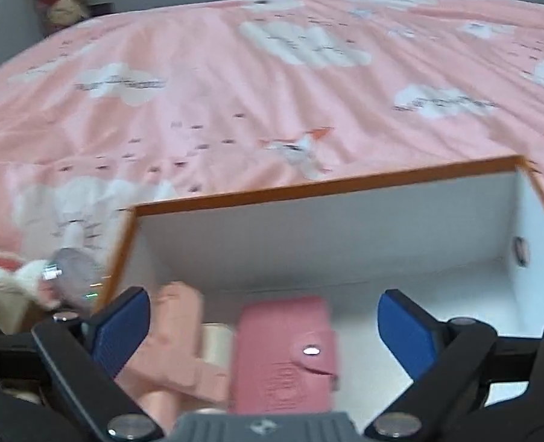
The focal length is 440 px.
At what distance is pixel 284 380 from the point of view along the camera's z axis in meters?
0.314

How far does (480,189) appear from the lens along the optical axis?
305mm

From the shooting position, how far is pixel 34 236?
1.436 feet

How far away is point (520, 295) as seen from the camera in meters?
0.319

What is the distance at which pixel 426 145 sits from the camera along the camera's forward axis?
533 millimetres

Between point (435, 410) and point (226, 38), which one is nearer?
point (435, 410)

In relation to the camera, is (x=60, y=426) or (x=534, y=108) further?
(x=534, y=108)

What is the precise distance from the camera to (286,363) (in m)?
0.323

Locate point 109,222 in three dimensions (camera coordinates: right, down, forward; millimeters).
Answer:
(-171, 3, 457)

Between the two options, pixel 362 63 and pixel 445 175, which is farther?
pixel 362 63

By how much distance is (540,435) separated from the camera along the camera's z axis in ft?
0.164

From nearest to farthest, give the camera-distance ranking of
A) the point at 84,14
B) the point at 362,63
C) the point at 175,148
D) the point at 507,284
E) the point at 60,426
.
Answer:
the point at 60,426
the point at 507,284
the point at 175,148
the point at 362,63
the point at 84,14

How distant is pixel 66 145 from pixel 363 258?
478 mm

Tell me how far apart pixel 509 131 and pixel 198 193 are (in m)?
0.411

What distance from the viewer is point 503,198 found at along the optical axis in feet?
1.017

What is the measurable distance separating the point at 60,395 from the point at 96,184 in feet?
1.481

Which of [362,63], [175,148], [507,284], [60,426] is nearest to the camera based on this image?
[60,426]

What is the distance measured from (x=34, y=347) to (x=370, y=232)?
0.288m

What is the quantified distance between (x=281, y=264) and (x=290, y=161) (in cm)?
16.9

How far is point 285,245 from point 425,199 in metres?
0.113

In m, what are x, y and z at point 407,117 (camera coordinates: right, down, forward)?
(0.190, -0.143, 0.602)

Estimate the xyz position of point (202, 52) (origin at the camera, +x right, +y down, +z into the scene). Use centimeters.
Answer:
(-12.5, -29.9, 76.3)

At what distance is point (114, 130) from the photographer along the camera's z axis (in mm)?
653
